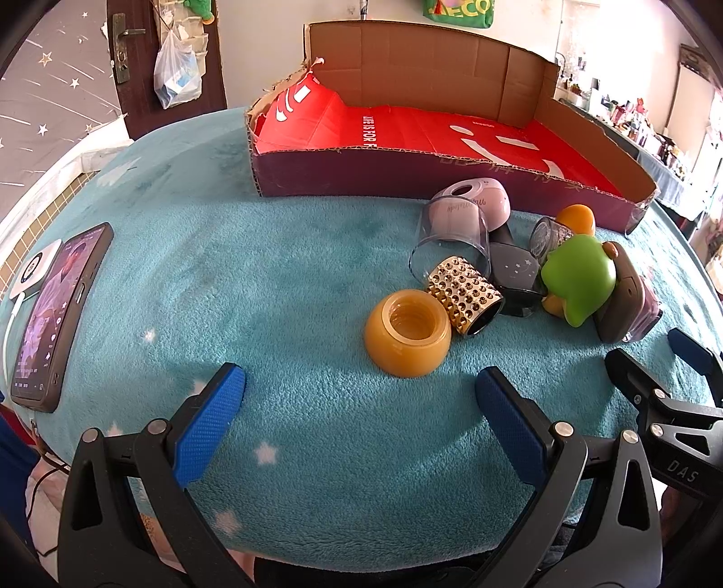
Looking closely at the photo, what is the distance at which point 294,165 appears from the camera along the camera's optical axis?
0.160m

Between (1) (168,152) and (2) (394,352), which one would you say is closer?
(2) (394,352)

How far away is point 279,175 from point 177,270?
0.089m

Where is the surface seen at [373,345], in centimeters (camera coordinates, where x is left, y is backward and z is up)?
(-0.5, -10.6, -2.2)

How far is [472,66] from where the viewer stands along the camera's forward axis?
27.8cm

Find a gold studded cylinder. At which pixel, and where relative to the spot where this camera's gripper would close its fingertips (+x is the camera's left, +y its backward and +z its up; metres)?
(467, 294), offset (-0.045, 0.020, 0.033)

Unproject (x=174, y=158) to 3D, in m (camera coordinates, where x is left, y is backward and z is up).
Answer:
(0.225, -0.258, 0.158)

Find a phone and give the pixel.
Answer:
[54,312]

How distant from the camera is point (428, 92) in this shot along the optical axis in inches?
12.67

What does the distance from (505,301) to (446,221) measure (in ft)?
0.160

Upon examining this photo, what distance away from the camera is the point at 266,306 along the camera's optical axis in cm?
12.9

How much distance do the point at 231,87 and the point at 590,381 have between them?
5.427 ft

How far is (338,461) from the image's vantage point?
0.285ft

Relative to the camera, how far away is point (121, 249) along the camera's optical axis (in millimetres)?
156

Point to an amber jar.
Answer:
[406, 332]

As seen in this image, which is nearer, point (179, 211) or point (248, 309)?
point (248, 309)

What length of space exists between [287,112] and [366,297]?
204mm

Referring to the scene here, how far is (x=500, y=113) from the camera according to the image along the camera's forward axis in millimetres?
328

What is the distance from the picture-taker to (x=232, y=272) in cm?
14.3

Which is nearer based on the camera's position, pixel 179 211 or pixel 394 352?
pixel 394 352
